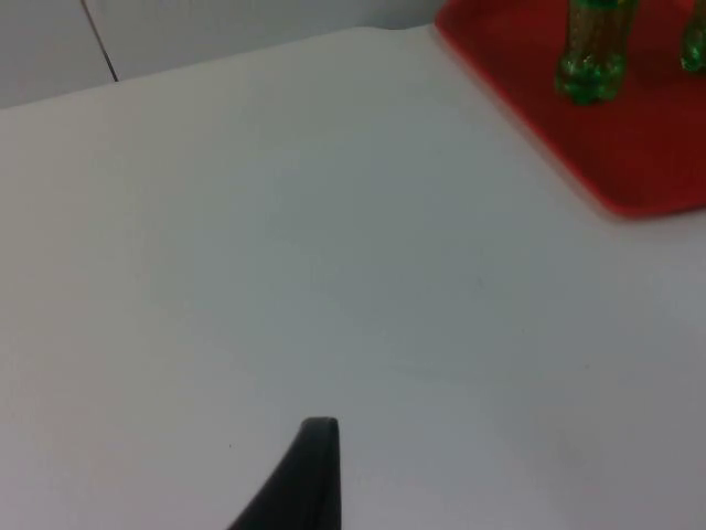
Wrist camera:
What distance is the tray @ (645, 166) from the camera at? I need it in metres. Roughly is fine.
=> 0.56 m.
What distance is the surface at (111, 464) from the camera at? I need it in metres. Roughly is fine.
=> 0.44 m.
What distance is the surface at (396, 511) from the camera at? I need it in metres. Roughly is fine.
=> 0.40 m.
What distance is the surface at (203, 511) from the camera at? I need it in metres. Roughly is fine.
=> 0.41 m.
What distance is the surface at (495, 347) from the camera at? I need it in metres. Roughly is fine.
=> 0.47 m.
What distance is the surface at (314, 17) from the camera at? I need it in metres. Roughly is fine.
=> 0.73 m.
